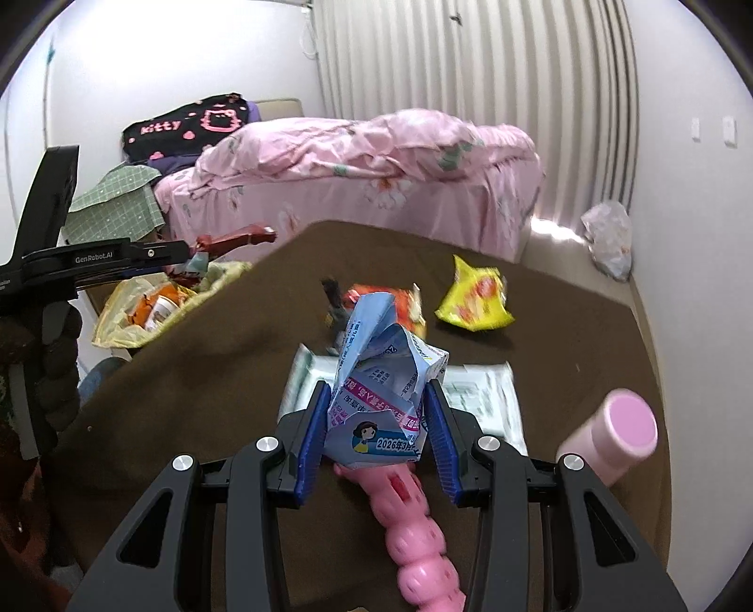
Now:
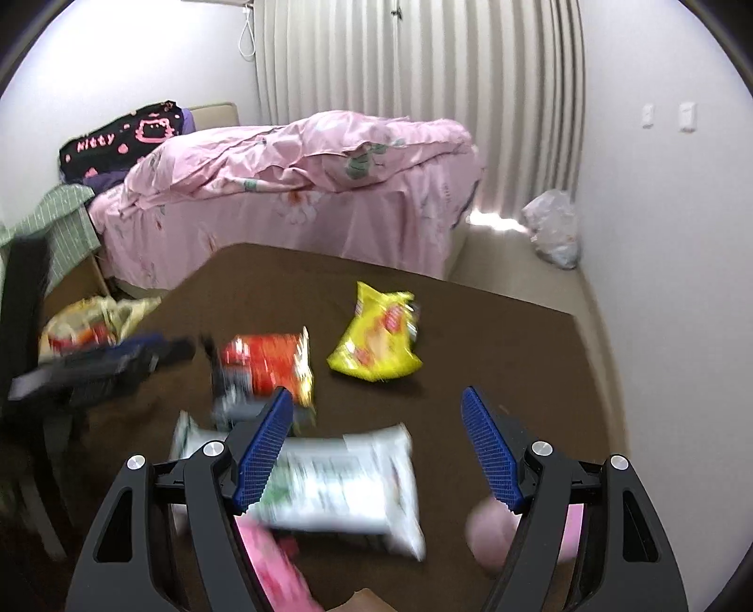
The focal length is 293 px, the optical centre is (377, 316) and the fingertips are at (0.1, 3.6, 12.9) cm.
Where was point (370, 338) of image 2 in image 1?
[468, 300]
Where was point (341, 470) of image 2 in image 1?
[462, 392]
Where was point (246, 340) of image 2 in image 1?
[362, 289]
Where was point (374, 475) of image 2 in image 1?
[491, 396]
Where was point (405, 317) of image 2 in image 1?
[498, 285]
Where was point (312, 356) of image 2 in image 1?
[423, 307]
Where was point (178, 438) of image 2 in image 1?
[299, 367]
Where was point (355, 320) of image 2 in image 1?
[455, 285]
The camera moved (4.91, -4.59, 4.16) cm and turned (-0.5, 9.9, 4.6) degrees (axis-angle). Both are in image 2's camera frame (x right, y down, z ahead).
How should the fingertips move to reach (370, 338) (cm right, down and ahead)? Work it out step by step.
Match in image 1: (468, 300)
Lens distortion: small
Corrected for the turn = (468, 300) rotated by (0.5, -9.9, -4.6) degrees = (413, 293)
Parallax in y = 293 - 338 = -45 px
Pixels from centre = 293 - 316 = -23 px
Depth = (focal length × move down - pixels from centre × move ahead) / parallax = (293 × (-4.59) - (-23) × 4.16) / (-45) = (-1344.87 - (-95.68)) / (-45) = -1249.19 / (-45) = 27.8 cm
Right of the camera = (x - centre x) × depth / focal length = (370 - 377) × 27.8 / 293 = -0.7 cm
Down from the camera = (y - centre y) × depth / focal length = (338 - 316) × 27.8 / 293 = 2.1 cm
From the fingertips = (right, down, depth) - fingertips = (-0.7, 2.1, 27.8) - (0.1, 3.6, 12.9) = (-0.8, -1.5, 14.9) cm
Would the fingertips close on that exact spot? no
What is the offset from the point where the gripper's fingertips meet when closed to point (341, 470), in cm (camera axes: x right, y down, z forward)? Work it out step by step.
Match in image 1: (462, 392)
Lens distortion: too large to triangulate
Depth ≈ 15.4 cm
Right of the camera ≈ -2.1 cm
Down from the camera ≈ 9.0 cm
From the fingertips = (right, down, depth) - fingertips = (-2.1, 9.0, 15.4) - (0.1, 3.6, 12.9) = (-2.2, 5.4, 2.5) cm
Would the fingertips close on that exact spot? no
